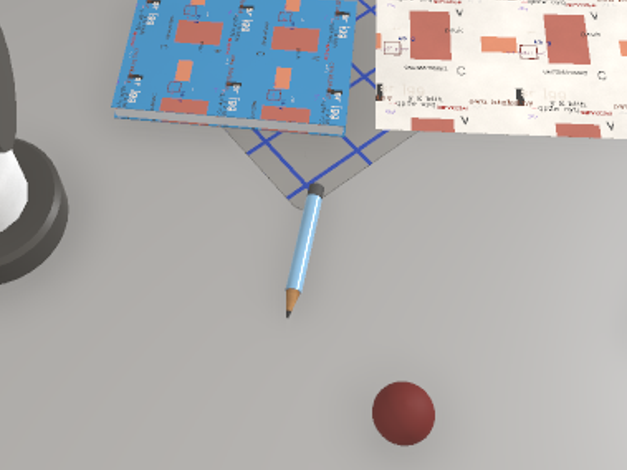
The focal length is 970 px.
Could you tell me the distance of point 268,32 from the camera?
0.788 meters

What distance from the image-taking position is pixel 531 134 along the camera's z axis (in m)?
0.762

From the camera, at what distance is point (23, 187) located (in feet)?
2.244

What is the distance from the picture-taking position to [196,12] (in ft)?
2.615

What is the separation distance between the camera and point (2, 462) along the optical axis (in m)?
0.640

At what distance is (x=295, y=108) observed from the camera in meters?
0.753

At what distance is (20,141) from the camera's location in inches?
28.16

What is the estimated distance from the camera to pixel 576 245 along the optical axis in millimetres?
721

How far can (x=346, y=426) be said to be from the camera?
657 millimetres

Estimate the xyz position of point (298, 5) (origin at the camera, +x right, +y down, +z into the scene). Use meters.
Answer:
(-0.012, -0.192, 0.801)
